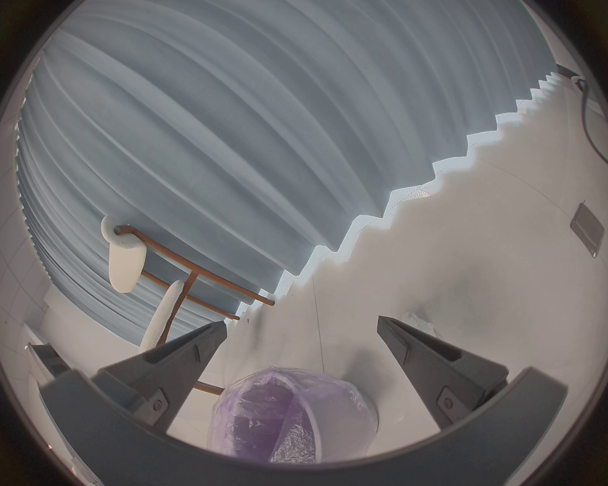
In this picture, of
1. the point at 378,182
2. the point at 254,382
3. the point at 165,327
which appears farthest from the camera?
the point at 378,182

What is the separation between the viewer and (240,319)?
921 mm

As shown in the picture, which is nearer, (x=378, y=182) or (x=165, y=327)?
(x=165, y=327)

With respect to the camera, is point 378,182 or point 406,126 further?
point 378,182

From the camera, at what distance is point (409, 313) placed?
0.922ft

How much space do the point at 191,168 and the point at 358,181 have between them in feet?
1.73

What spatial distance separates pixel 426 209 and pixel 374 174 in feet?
0.70

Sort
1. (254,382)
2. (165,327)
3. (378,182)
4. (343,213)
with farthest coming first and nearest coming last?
(343,213), (378,182), (165,327), (254,382)

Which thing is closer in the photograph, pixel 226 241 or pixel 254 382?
pixel 254 382

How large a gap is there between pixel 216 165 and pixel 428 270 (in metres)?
0.71

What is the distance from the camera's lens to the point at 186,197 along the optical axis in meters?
0.44

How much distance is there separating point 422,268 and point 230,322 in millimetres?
1129

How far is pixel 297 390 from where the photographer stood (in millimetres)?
184

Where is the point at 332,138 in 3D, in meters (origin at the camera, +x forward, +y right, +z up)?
(0.396, 0.078, 0.282)

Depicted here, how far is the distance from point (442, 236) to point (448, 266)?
0.318 feet

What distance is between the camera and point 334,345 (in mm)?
438

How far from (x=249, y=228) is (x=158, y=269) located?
59.1cm

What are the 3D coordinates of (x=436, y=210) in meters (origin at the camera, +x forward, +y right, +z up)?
(0.439, 0.426, 0.104)

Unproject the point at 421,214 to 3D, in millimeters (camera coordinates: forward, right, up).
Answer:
(475, 393, 95)

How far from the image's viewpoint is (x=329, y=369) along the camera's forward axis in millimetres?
399

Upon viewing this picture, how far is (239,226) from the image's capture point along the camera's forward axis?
54.5cm

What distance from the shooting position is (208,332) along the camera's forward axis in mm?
70

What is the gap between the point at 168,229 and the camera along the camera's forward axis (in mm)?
511
